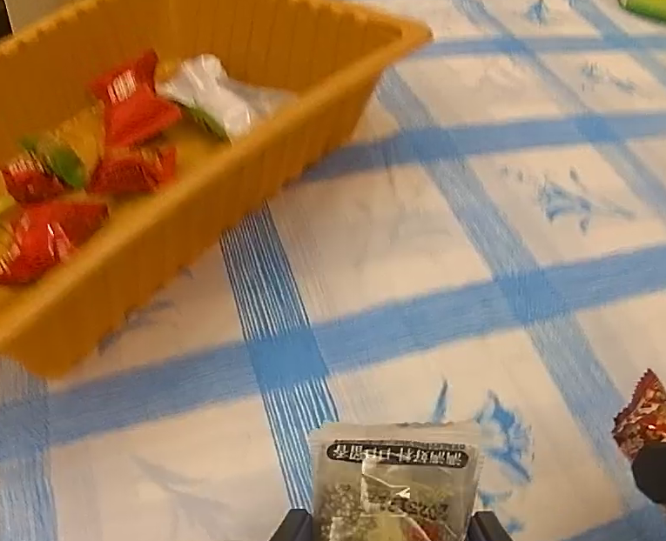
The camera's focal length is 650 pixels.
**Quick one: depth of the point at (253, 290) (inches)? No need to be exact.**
Around 11 inches.

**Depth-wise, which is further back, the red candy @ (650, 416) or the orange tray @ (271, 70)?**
The orange tray is farther.

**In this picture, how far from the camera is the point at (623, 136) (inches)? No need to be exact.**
Somewhere near 15 inches.

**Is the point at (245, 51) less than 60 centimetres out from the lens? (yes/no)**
Yes.

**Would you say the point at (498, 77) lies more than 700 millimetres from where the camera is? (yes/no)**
No.

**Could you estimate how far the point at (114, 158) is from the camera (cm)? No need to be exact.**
Depth: 32 centimetres.

